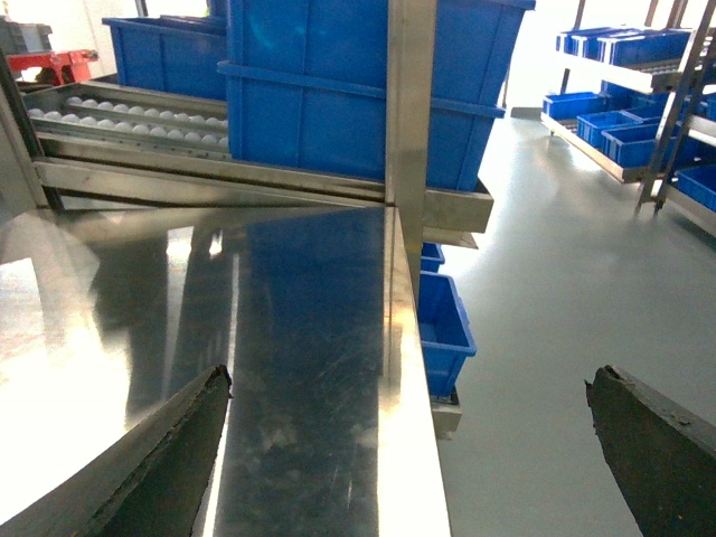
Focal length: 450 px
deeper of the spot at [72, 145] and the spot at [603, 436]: the spot at [72, 145]
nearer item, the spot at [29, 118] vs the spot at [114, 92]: the spot at [29, 118]
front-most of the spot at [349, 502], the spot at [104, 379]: the spot at [349, 502]
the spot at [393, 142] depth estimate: 27.1 inches
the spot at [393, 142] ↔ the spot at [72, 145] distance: 21.4 inches
